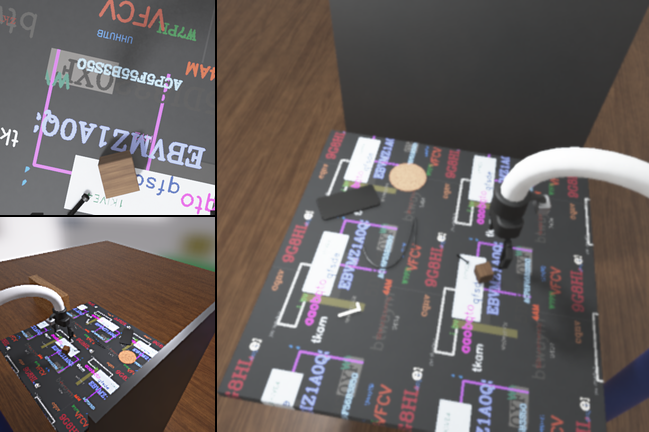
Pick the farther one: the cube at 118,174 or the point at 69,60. That's the point at 69,60.
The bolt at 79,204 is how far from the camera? Roughly 0.251m.
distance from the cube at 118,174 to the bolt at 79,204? They're about 0.067m apart.
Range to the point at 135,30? Estimated at 0.253m.
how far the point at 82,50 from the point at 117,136 About 0.105m.
